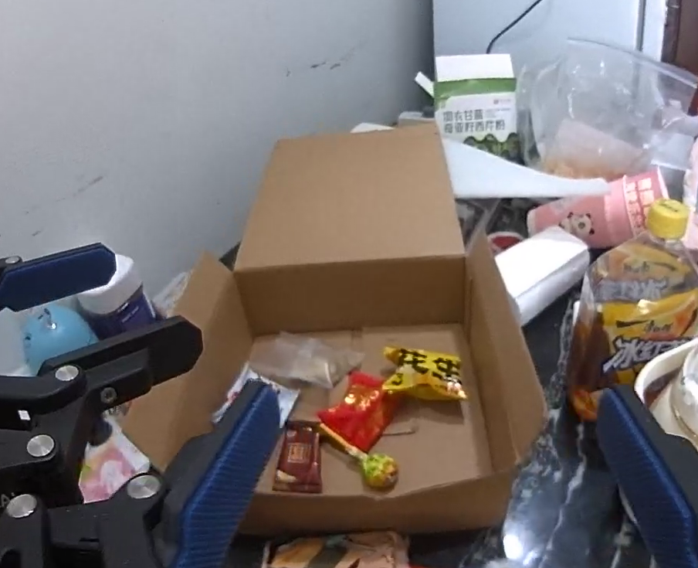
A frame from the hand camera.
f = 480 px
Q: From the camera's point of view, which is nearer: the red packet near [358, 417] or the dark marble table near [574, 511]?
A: the dark marble table
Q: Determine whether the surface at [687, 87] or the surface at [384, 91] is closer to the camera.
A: the surface at [687, 87]
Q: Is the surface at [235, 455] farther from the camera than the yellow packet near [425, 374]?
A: nope
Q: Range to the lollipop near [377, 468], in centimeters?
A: approximately 34.5 cm
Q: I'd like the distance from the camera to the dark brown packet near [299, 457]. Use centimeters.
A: approximately 37.6 cm
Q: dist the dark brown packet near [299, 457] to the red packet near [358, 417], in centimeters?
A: approximately 6.0 cm
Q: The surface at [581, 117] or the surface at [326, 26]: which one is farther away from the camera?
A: the surface at [326, 26]
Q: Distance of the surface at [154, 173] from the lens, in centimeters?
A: approximately 55.1 cm
